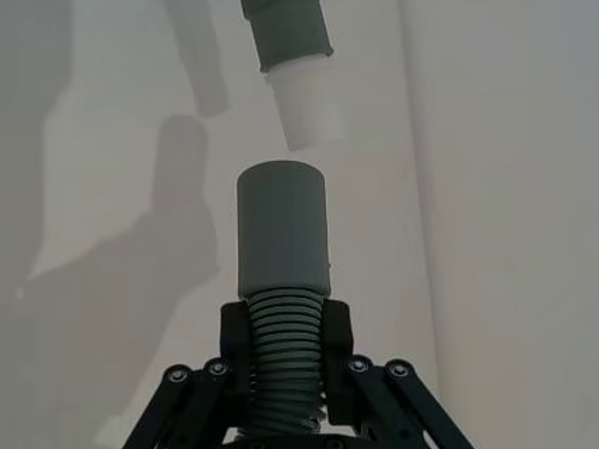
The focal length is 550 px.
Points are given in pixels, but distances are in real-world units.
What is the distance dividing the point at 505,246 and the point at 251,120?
10.24 inches

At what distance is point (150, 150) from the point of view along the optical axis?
0.26 metres

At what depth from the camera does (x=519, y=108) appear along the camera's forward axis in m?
0.45

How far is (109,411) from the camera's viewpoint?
241mm

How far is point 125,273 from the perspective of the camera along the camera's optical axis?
0.820 feet

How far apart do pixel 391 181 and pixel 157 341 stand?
211mm

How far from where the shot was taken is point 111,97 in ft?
0.82

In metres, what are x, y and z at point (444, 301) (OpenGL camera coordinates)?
(0.125, -0.068, -0.486)

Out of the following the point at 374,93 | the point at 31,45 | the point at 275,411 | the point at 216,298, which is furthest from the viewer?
the point at 374,93

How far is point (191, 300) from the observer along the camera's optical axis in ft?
0.89

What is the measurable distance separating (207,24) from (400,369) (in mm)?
217

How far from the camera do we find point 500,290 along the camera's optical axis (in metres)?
0.47

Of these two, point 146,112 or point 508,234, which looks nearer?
point 146,112

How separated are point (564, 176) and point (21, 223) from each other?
1.236 ft

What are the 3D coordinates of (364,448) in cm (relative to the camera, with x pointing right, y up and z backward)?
(1.4, -4.8, -11.7)

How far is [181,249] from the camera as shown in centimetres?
27.0

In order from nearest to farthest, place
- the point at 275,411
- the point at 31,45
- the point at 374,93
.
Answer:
the point at 275,411 < the point at 31,45 < the point at 374,93

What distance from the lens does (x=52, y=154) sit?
0.756 ft

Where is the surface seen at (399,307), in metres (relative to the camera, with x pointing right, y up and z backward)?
(0.070, -0.059, -0.392)

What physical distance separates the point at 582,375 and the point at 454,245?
0.461ft

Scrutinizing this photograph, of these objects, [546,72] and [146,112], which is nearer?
[146,112]

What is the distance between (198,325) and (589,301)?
0.991 ft
